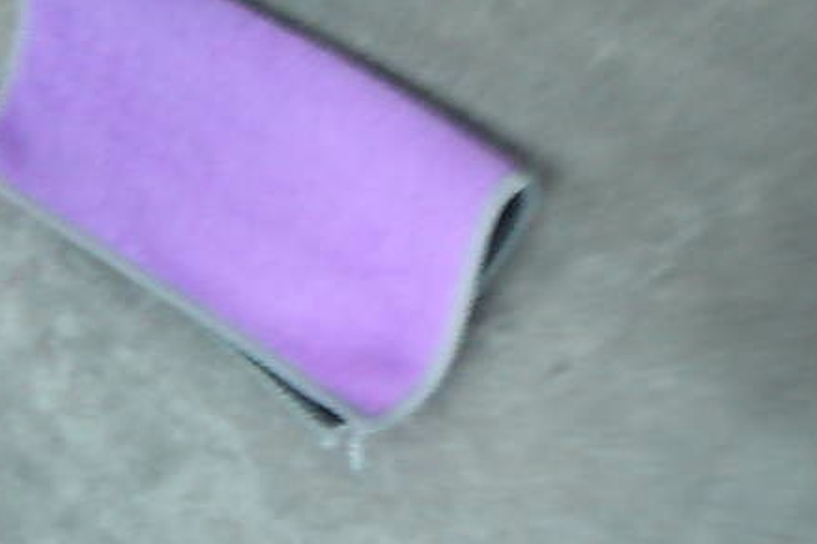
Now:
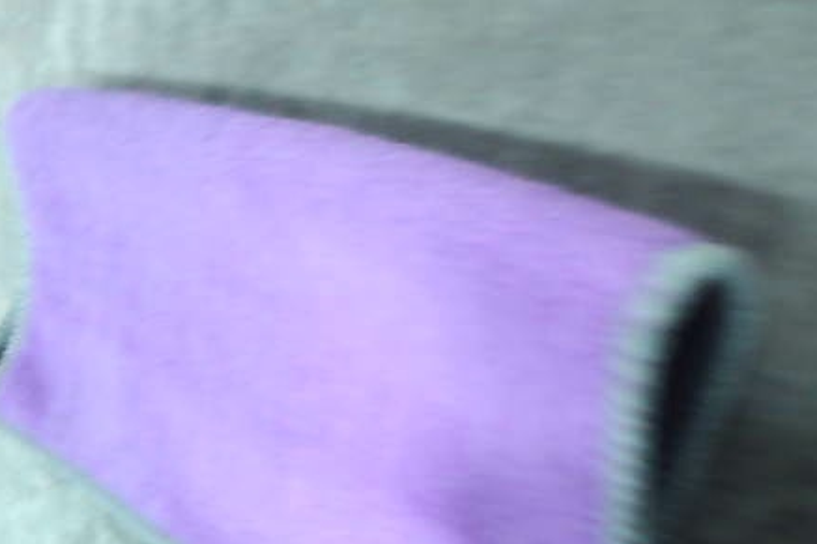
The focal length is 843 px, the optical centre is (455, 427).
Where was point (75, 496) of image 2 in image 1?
[19, 236]
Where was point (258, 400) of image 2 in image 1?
[237, 195]
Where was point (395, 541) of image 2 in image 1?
[330, 287]
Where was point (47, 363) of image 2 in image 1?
[28, 130]
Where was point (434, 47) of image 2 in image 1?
[394, 22]
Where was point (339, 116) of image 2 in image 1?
[321, 36]
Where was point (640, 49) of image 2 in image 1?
[505, 71]
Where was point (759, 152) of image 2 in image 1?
[546, 138]
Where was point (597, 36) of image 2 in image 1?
[485, 56]
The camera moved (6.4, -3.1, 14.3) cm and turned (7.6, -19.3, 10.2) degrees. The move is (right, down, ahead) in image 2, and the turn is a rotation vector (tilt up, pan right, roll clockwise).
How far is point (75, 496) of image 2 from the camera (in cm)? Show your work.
Match in image 1: (19, 236)
Lens distortion: small
Without the rotation = (19, 236) rotated by (-7.6, 19.3, -10.2) degrees = (325, 412)
Parallax in x = 325 - 75 = 250 px
Pixels from centre = 325 - 455 = -130 px
Depth = (focal length * move right - pixels from centre * move ahead) / parallax = (843 * 6.4 - (-130) * 14.3) / 250 = (5395.2 - (-1859)) / 250 = 7254.2 / 250 = 29.0 cm
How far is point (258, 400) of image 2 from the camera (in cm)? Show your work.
Match in image 1: (237, 195)
Lens distortion: small
Without the rotation = (237, 195) rotated by (-7.6, 19.3, -10.2) degrees = (501, 333)
Parallax in x = 501 - 258 = 243 px
Pixels from centre = 501 - 455 = 46 px
Depth = (focal length * move right - pixels from centre * move ahead) / parallax = (843 * 6.4 - 46 * 14.3) / 243 = (5395.2 - 657.8) / 243 = 4737.4 / 243 = 19.5 cm
